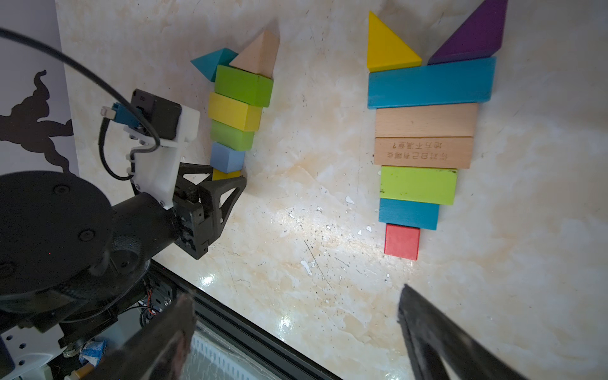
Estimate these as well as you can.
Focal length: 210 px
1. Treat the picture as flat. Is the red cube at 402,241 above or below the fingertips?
above
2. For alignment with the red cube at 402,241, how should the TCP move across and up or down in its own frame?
right by 10.1 cm and down by 5.3 cm
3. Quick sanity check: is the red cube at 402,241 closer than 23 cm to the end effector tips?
yes
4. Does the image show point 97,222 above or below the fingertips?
above
